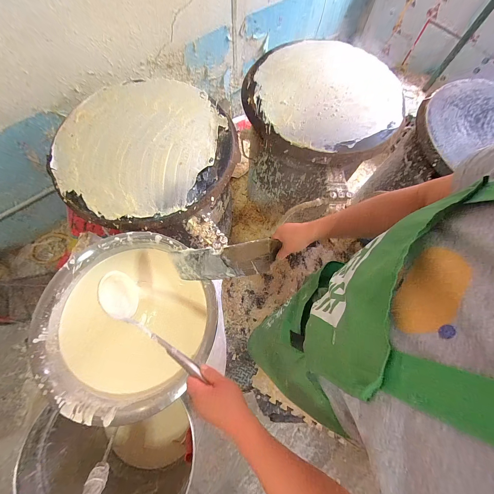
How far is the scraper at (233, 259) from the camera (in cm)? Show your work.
Edges: (173, 261), (281, 246)
Real span ≈ 27.7 cm
Span in the image = √((281 − 173)² + (261 − 246)²) = 109 px
Focal length ≈ 220 px
Depth = focal length × real span / span in the image = 220 × 27.7 / 109 = 55.9 cm
